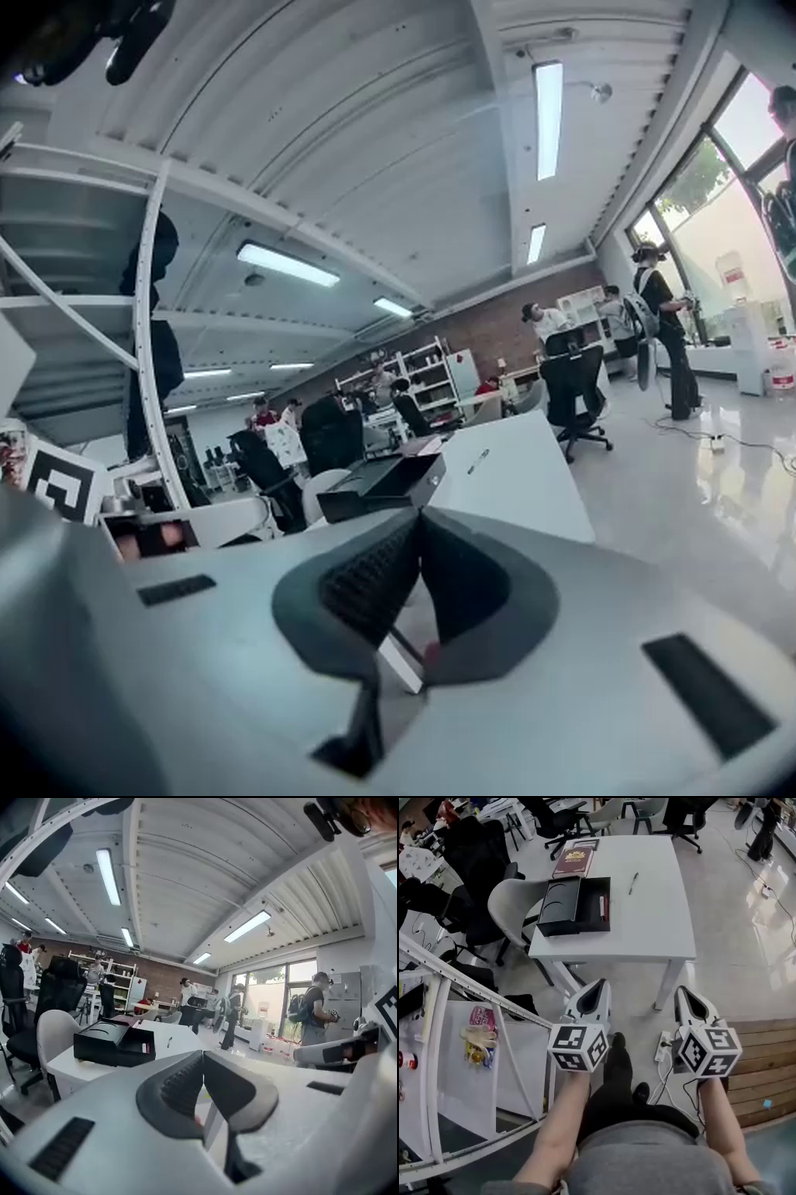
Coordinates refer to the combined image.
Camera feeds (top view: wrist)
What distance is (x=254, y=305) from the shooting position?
3.000 m

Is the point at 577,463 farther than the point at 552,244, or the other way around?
the point at 552,244

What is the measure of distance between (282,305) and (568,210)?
15.013ft

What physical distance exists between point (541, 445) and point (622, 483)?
129.1 centimetres

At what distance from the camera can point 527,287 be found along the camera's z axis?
13.578 ft

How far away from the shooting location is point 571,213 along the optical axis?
246.6cm

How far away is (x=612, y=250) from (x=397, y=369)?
492.7 cm

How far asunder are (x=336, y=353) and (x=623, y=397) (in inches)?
213.48

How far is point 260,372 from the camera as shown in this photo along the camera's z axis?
4.897 metres

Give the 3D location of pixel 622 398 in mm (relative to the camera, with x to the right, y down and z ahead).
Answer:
(3064, 22, 2405)

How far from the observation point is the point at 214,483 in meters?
4.319

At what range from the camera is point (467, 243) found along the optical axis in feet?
9.722

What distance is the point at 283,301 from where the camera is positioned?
3.180 meters

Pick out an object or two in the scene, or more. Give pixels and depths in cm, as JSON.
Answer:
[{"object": "black box", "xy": [382, 479], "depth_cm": 57.0}]

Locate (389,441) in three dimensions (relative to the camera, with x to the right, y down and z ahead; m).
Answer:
(-0.118, 0.572, 3.113)

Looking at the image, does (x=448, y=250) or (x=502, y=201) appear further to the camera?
(x=448, y=250)

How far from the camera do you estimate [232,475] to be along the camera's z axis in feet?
14.880

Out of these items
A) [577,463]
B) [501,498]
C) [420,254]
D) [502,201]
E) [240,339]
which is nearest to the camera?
[501,498]
